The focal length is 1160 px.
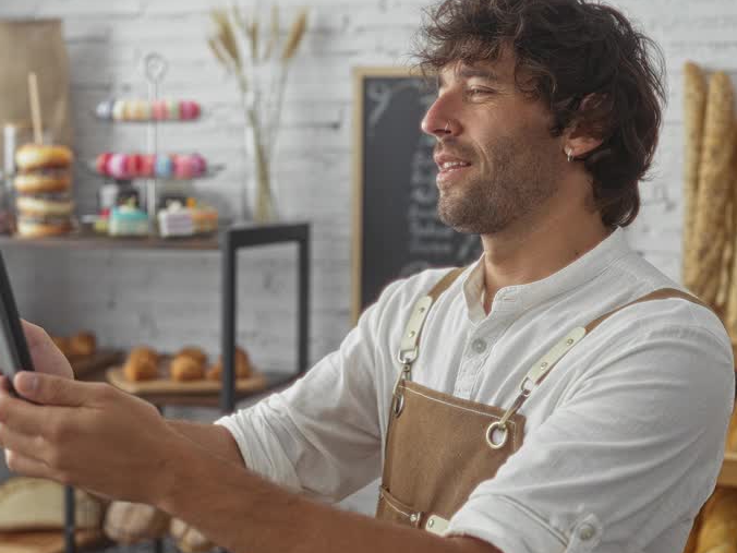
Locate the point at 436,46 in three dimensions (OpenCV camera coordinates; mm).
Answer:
(106, -359, 1802)

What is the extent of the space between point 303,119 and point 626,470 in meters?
2.17

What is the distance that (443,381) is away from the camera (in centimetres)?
160

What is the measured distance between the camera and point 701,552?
8.37ft

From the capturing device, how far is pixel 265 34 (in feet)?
10.6

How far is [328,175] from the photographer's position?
3223 millimetres

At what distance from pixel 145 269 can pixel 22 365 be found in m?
2.38

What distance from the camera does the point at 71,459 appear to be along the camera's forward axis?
3.46 feet

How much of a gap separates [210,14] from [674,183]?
4.51 feet

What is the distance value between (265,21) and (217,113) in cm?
30

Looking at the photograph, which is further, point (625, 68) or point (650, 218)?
point (650, 218)

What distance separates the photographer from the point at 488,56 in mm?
1588

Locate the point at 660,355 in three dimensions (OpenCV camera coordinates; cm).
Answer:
(33, 9, 129)

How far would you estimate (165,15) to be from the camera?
131 inches

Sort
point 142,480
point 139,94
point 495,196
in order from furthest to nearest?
1. point 139,94
2. point 495,196
3. point 142,480

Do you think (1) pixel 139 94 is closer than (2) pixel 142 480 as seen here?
No

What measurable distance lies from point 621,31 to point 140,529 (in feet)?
6.31

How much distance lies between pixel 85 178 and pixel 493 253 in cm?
212

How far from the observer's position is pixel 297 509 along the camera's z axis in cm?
110

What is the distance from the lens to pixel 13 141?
3.23 metres

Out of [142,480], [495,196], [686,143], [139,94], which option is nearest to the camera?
[142,480]

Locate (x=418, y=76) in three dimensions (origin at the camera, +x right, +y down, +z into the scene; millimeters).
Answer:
(131, -525, 3038)

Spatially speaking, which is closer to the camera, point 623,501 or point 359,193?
point 623,501
